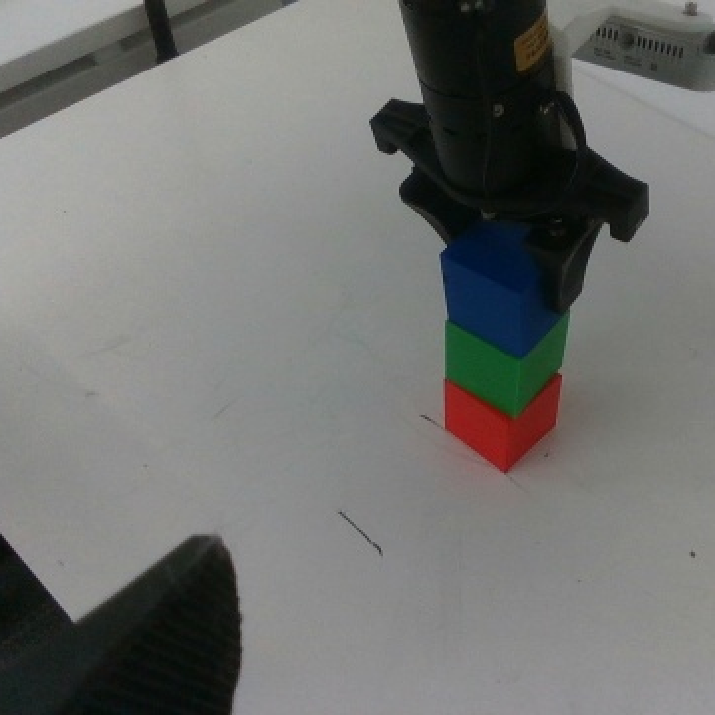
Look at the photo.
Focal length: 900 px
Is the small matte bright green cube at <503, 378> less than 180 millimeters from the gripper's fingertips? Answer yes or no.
No
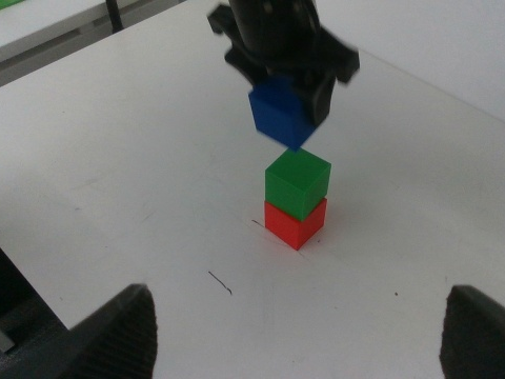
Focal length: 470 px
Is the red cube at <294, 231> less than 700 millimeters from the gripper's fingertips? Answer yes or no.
Yes
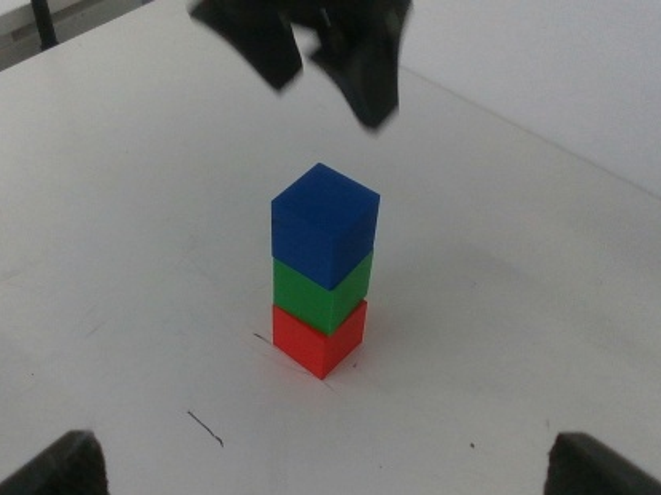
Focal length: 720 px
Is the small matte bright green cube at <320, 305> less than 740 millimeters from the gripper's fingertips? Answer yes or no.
Yes
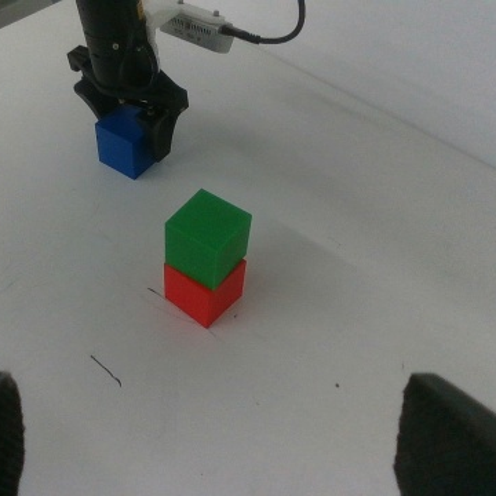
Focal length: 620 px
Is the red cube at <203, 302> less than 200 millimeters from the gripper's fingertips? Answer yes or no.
No
